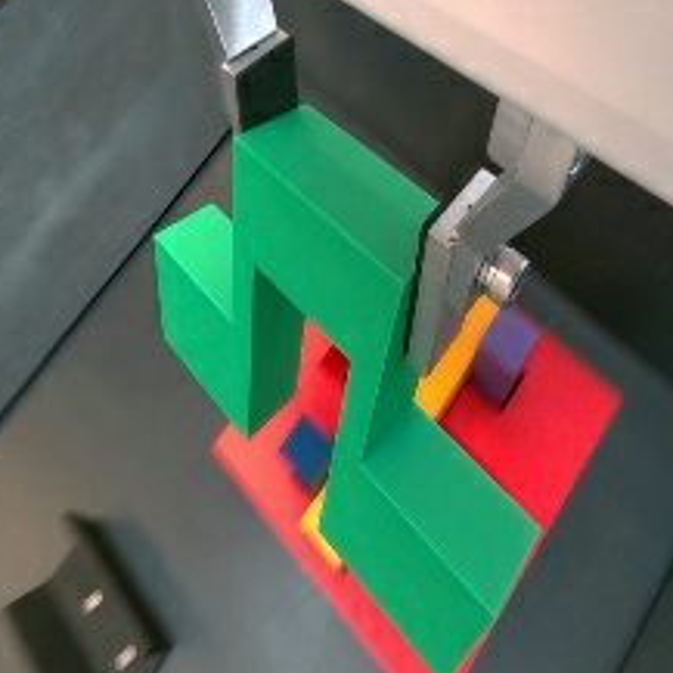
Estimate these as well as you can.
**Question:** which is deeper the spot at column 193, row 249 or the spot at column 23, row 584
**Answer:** The spot at column 23, row 584.

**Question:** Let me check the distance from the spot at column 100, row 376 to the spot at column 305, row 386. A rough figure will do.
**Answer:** Around 24 cm.

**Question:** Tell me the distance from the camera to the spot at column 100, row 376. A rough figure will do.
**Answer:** Around 49 cm.

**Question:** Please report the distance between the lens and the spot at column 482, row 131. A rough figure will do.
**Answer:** Around 42 cm.

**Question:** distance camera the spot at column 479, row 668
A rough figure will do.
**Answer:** Around 38 cm.

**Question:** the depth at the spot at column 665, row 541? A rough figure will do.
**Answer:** Around 39 cm.

